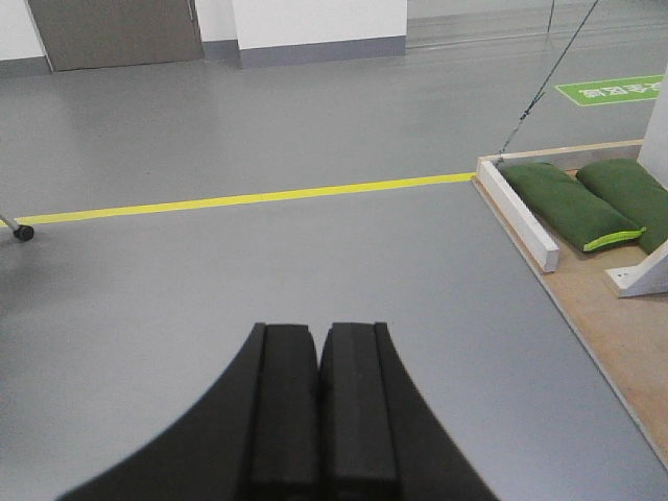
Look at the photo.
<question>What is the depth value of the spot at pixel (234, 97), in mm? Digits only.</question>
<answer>2662</answer>
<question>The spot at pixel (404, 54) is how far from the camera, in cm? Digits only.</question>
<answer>303.1</answer>
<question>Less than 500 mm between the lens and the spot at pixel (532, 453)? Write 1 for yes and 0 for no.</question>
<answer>0</answer>
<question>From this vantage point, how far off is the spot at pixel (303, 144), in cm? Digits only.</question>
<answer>218.2</answer>
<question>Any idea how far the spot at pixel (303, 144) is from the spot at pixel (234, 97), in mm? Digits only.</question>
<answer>684</answer>
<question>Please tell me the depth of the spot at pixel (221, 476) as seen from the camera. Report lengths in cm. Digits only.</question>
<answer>8.0</answer>
